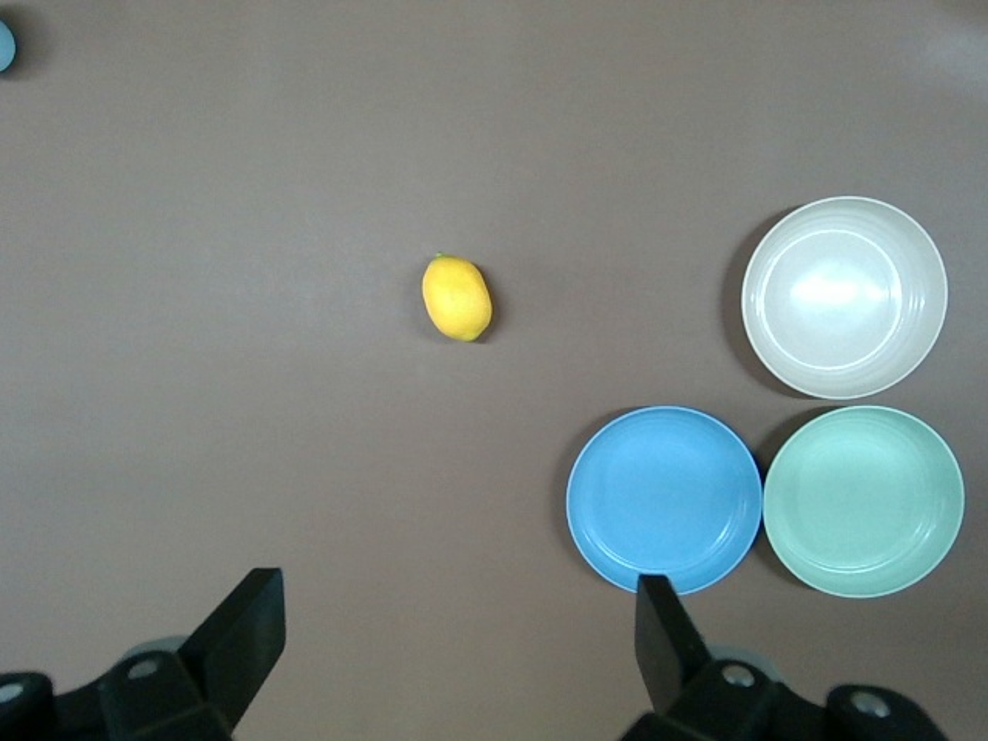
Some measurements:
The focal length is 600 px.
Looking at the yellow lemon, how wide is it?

66mm

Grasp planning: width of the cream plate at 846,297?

201mm

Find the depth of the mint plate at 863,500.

613mm

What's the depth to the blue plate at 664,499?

625mm

